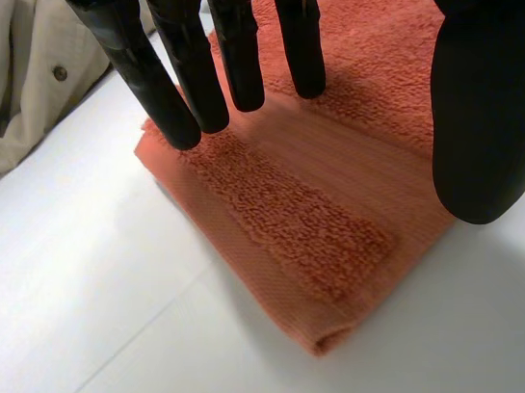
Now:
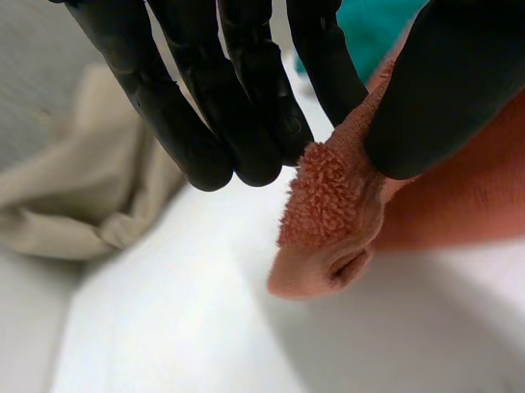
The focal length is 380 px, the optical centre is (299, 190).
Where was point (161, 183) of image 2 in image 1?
[41, 102]
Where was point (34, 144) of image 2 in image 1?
out of view
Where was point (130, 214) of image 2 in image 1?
[3, 137]
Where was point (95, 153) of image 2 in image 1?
out of view
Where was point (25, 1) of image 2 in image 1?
out of view
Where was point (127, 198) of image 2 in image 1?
out of view
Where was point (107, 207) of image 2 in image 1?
out of view
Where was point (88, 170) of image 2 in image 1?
out of view
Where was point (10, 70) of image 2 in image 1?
out of view
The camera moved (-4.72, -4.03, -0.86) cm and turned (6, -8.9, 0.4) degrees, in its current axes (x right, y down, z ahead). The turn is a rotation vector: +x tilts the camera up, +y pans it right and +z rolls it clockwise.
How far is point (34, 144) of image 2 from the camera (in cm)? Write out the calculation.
Same point in image 1: out of view, so can't triangulate
Estimated depth ≈ 55.1 cm
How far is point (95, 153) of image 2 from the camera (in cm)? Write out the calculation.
Same point in image 1: out of view, so can't triangulate
Estimated depth ≈ 40.0 cm
